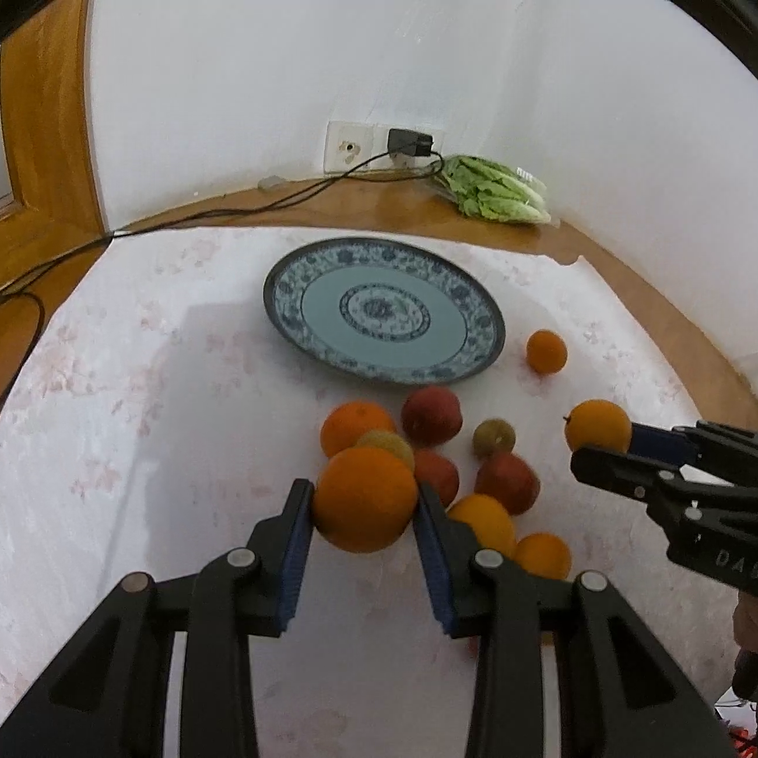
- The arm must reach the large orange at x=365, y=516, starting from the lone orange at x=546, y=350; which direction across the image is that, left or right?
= left
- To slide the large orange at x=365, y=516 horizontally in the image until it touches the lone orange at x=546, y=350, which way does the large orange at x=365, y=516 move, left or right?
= right
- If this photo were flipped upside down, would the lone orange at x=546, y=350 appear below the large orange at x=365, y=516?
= yes
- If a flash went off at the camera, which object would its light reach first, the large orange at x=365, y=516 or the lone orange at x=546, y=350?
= the large orange
